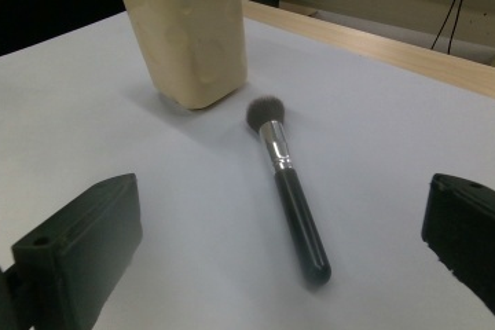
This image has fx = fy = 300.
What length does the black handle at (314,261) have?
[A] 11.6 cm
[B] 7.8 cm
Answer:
B
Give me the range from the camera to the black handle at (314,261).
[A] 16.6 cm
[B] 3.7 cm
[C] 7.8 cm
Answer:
A
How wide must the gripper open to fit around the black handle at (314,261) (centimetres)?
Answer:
1.5 cm
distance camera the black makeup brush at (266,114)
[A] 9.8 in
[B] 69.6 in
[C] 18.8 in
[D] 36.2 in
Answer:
A
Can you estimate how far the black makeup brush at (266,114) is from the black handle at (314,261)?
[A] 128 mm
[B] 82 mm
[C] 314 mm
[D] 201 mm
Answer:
A
